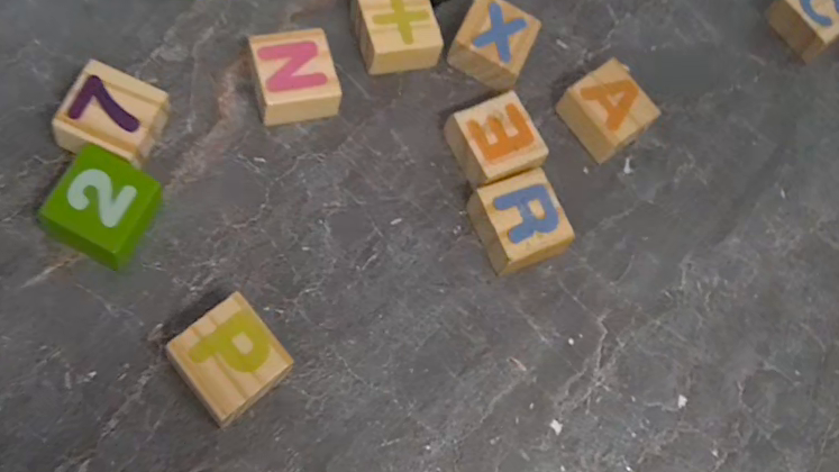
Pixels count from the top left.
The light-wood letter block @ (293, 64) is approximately 3.1 centimetres in width.
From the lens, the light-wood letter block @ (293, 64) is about 28.6 centimetres away.
